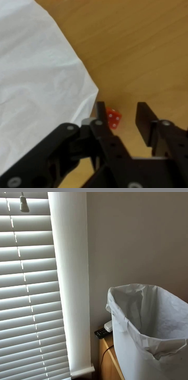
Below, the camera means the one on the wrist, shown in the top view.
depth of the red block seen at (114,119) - 18.3 cm.
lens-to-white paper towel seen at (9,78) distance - 17.7 cm.
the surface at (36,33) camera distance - 17.3 cm.
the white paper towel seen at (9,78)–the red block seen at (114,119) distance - 10.6 cm.
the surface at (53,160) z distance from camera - 9.3 cm.
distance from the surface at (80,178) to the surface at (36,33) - 15.3 cm.
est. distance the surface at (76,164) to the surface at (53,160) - 3.2 cm.
